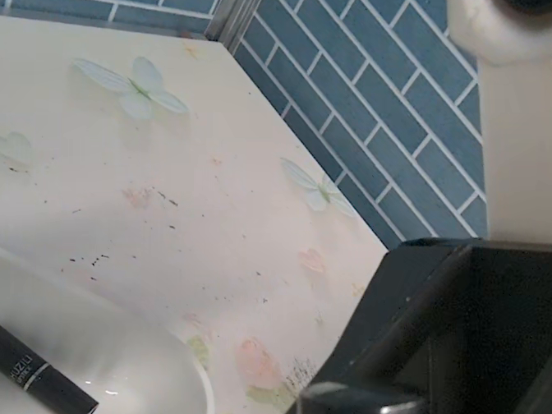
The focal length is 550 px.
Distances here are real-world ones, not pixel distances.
how far pixel (170, 135) from pixel (33, 156)
=> 15.6 centimeters.
camera distance: pixel (402, 144) less than pixel (33, 156)? Reply YES or NO.
=> NO.
How far is pixel (29, 321) from me, looking through this camera?
=> 36.2 centimeters.
Please report the distance between the lens and pixel (209, 144).
=> 66.2 centimeters.
At what distance from the camera does pixel (435, 116) appear?
=> 69.1 centimeters.
140 centimeters — is pixel (355, 30) closer than that to the camera? Reply YES or NO.
=> YES.
I'd like the distance from the camera to pixel (170, 135).
=> 63.3 centimeters.
how far between pixel (29, 321) and pixel (402, 144)
=> 50.0 centimeters.
